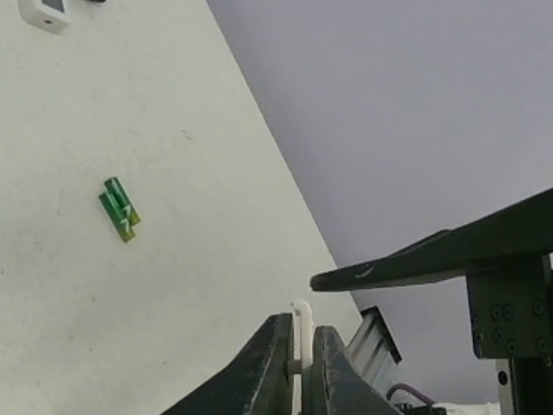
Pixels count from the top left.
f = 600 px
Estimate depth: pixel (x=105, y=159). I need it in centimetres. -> Pixel (x=105, y=159) sits about 52.5 cm away.
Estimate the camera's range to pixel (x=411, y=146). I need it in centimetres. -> 76.4 cm, roughly.
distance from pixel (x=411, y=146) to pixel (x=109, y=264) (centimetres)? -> My estimate is 43.3 cm.
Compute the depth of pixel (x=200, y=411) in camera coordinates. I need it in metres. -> Approximately 0.088 m.
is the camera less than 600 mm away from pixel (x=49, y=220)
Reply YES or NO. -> YES
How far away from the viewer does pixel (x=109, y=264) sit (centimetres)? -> Estimated at 48.2 cm.
